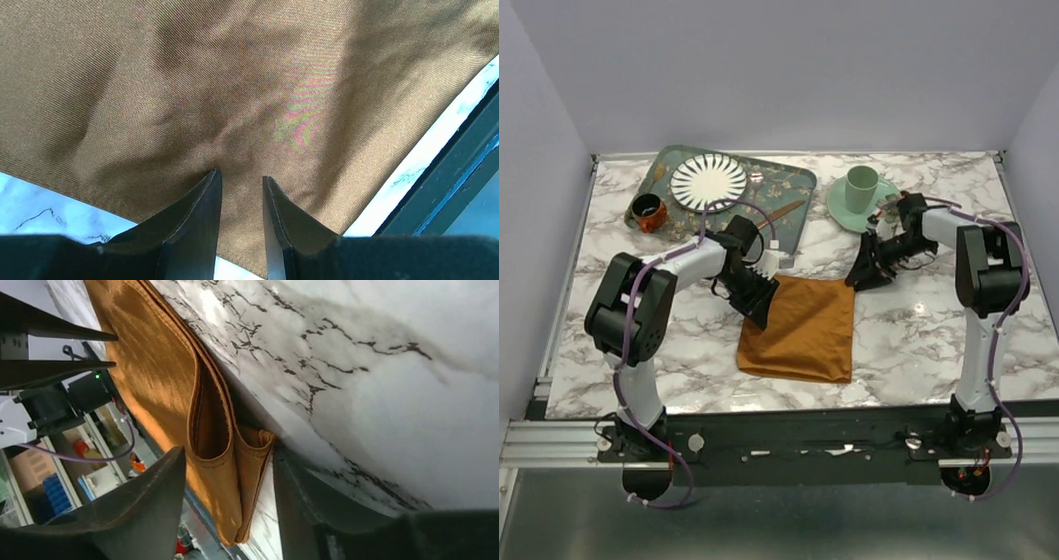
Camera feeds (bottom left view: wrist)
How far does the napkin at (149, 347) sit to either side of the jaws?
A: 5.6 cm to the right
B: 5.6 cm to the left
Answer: B
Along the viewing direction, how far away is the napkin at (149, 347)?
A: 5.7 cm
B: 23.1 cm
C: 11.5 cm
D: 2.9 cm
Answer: B
